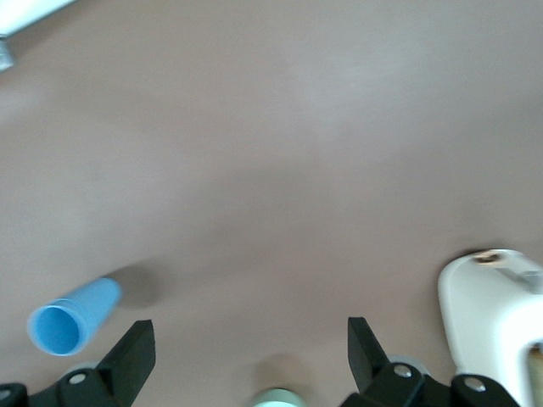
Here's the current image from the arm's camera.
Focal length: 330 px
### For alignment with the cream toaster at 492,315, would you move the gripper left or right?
Right

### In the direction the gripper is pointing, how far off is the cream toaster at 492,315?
9.4 in

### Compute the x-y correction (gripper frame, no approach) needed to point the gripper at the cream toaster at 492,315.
11.5 in to the right, 4.3 in down

